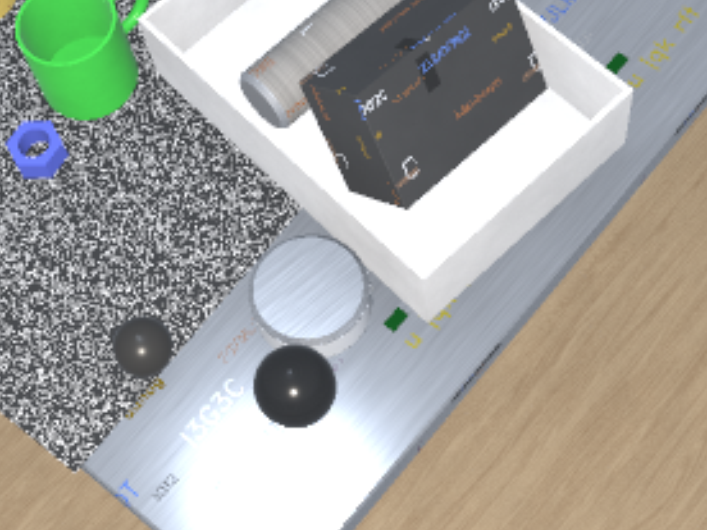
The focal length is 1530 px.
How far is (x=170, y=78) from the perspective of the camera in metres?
1.17

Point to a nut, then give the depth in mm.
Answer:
(32, 136), 1158 mm

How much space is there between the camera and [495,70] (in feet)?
3.52

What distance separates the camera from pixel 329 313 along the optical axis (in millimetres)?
1052

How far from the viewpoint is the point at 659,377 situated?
1.71 meters

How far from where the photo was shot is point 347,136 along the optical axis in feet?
3.43

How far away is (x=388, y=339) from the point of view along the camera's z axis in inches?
42.45

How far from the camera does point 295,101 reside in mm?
1116
